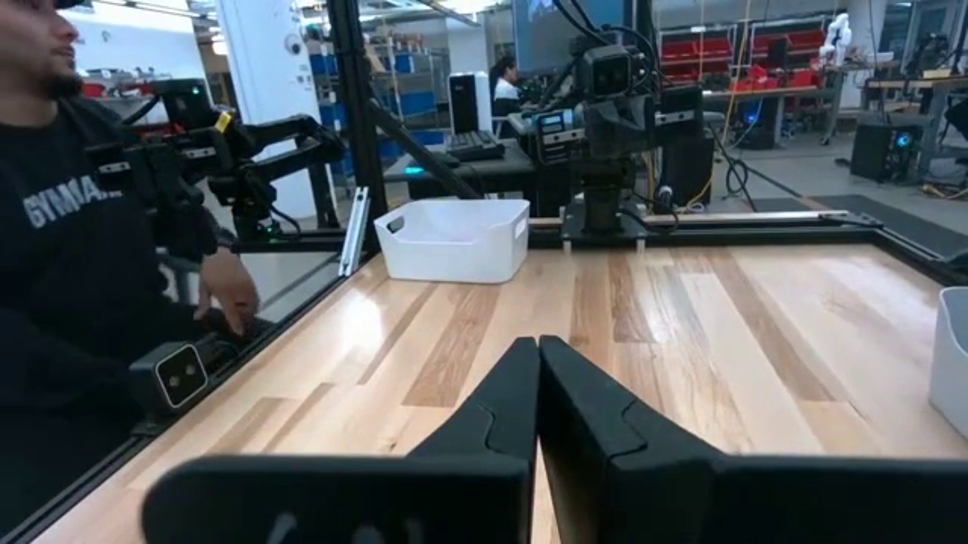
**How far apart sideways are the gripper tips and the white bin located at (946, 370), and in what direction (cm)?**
From here, 30.8 centimetres to the right.

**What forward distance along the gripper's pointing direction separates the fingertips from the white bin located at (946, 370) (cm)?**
20.1 centimetres forward.

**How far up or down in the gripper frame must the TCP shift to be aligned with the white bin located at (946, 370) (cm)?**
Shift 12.7 centimetres down to line up.

